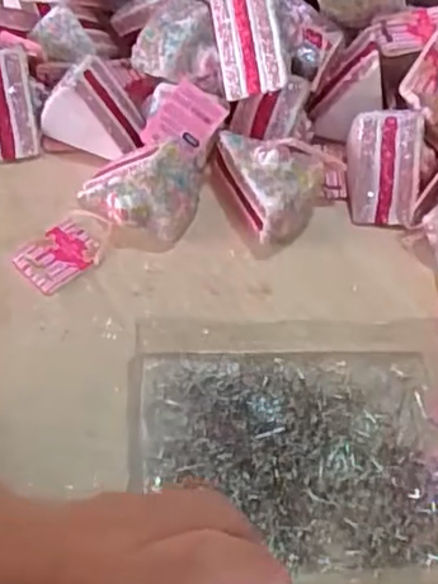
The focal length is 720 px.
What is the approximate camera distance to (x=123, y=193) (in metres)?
0.551

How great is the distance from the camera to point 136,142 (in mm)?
613

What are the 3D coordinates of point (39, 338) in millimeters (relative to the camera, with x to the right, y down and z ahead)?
(-130, 34, 518)

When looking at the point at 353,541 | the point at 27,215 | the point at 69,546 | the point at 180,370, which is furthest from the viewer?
the point at 27,215

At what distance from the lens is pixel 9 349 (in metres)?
0.511

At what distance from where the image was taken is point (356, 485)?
47.4 cm

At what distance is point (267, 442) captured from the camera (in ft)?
1.577

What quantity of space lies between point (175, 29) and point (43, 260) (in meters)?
0.223

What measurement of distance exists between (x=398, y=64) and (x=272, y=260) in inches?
8.01

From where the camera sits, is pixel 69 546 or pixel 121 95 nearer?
pixel 69 546

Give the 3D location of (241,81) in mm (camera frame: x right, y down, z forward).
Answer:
(18, -168, 579)

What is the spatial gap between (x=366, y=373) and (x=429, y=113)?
0.227 meters

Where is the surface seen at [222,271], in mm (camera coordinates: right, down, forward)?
(2, -17, 573)

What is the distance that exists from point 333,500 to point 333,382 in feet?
0.274

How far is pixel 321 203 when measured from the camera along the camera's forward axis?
625 mm

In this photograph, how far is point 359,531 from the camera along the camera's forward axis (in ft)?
1.502

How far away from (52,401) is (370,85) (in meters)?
0.362

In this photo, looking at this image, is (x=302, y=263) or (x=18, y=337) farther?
(x=302, y=263)

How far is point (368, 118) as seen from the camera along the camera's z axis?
23.60 inches

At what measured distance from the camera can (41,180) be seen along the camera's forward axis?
607mm

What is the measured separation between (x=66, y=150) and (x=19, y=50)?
3.73 inches

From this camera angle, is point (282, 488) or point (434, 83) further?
point (434, 83)

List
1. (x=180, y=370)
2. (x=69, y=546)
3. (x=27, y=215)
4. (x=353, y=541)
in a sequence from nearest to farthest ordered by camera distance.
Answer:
(x=69, y=546) → (x=353, y=541) → (x=180, y=370) → (x=27, y=215)
